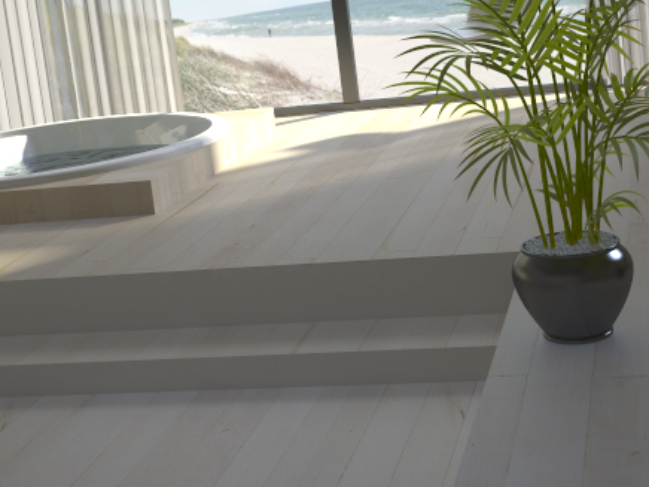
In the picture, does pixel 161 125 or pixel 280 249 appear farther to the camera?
pixel 161 125

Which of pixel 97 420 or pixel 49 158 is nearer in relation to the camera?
pixel 97 420

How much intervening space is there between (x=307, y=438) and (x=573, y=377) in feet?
2.65

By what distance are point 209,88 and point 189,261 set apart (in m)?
12.8

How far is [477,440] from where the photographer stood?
2.40m

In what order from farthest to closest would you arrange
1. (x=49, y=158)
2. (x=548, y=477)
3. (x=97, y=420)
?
(x=49, y=158), (x=97, y=420), (x=548, y=477)

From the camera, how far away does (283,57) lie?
54.8 ft

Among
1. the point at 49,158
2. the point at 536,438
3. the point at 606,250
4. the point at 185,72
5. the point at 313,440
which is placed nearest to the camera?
the point at 536,438

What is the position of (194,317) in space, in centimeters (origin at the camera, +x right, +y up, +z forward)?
(-38, -22, 389)

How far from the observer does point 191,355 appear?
365 centimetres

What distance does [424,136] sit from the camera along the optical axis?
5.66 m

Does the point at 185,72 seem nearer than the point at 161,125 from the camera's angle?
No

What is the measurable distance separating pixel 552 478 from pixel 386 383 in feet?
4.34

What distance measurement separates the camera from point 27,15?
690 cm

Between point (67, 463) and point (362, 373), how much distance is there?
2.61 feet

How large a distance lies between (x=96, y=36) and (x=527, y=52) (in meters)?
4.49

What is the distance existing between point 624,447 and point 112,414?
5.42 ft

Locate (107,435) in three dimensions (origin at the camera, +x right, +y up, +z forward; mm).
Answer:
(-549, -484, 3397)

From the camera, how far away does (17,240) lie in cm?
457

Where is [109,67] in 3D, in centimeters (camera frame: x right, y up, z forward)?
(-112, 92, 683)

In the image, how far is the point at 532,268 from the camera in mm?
2773

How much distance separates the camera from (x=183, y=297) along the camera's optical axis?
3881 millimetres

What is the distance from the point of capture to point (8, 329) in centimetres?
404
